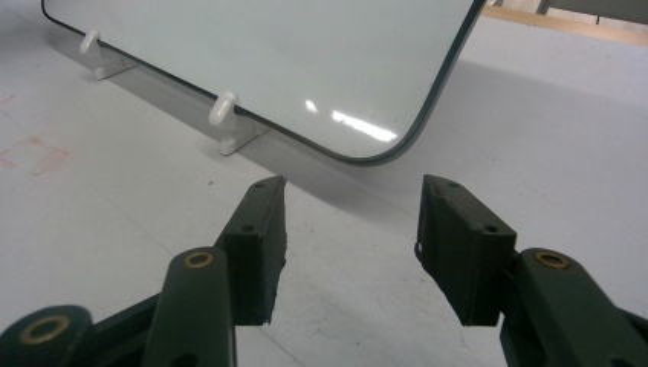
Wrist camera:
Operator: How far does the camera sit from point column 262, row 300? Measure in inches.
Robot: 3.0 inches
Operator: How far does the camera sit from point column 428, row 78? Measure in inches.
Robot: 6.2 inches
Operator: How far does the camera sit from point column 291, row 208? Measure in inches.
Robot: 7.3 inches
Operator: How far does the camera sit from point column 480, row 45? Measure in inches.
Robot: 12.4 inches
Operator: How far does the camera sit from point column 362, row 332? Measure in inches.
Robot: 5.5 inches
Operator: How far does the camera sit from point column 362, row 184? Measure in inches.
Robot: 7.8 inches
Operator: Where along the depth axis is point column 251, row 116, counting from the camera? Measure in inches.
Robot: 7.7 inches
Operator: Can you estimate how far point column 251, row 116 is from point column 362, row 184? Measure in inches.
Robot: 3.0 inches
